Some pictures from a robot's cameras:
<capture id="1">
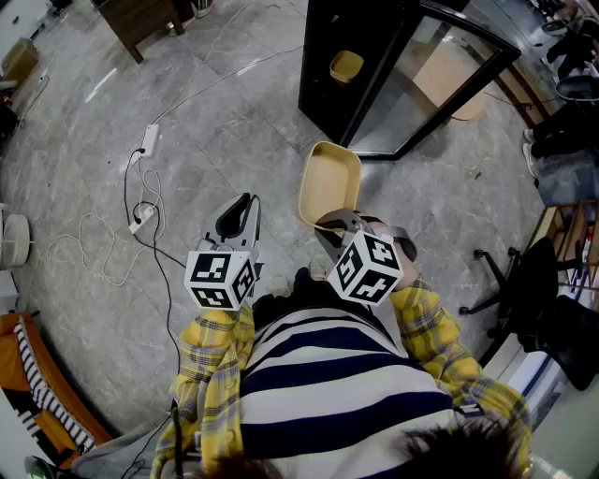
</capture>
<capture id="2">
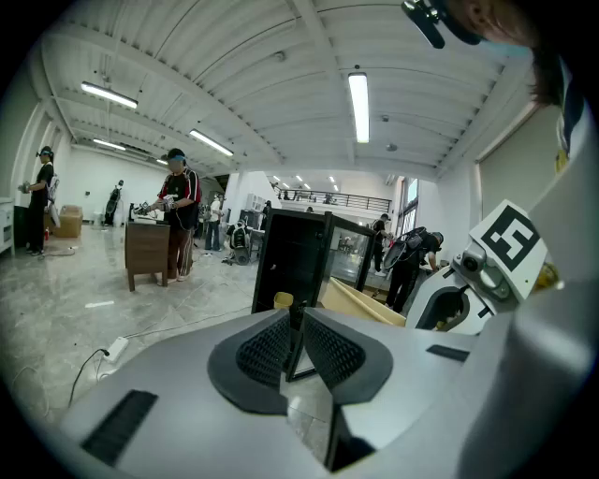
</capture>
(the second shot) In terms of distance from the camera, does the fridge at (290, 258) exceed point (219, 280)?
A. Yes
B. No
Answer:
B.
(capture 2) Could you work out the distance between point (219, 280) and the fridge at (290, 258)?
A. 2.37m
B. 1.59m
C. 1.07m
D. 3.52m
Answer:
B.
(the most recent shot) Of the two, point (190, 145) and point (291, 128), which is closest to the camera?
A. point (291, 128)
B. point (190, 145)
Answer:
A.
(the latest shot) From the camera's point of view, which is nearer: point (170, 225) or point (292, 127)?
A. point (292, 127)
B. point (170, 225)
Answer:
B.
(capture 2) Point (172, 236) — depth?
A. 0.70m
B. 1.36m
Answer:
B.
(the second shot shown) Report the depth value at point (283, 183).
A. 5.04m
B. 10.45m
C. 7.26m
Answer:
A.
